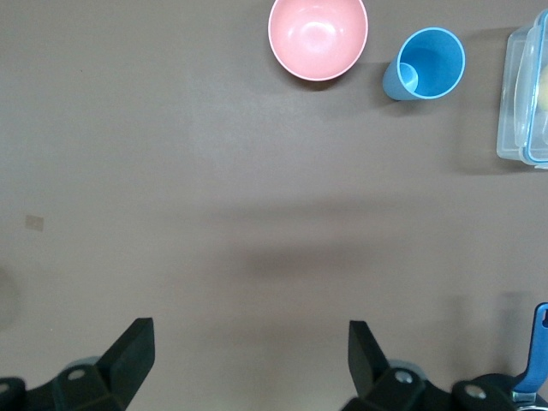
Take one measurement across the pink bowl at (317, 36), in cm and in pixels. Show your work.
Physical size ≈ 13.2 cm
Edge pixels: (270, 40), (366, 40)
Size in the image = 366 − 270 = 96 px
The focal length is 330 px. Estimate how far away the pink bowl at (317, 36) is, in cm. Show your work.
Depth = focal length × physical size ÷ size in the image = 330 × 13.2 ÷ 96 = 45.4 cm
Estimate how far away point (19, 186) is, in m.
0.541
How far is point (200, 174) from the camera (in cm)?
53.5
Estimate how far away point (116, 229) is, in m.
0.551
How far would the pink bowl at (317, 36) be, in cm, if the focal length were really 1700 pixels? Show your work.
Depth = focal length × physical size ÷ size in the image = 1700 × 13.2 ÷ 96 = 233.8 cm
